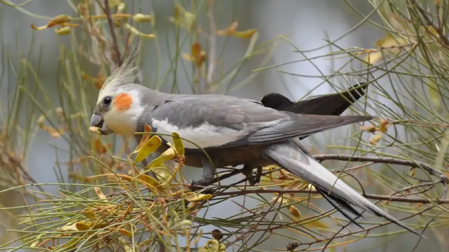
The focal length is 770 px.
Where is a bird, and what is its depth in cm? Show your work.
Position in the image: (227, 131)
Opposite edges: (99, 91), (423, 236)
Size in pixels = √((423 - 99)² + (236 - 91)²) = 355 px
Actual size ≈ 28.0 cm
Depth = focal length · actual size / size in pixels = 770 · 28.0 / 355 = 60.7 cm
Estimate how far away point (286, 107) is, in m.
0.624
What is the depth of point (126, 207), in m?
0.523
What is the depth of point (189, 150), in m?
0.603
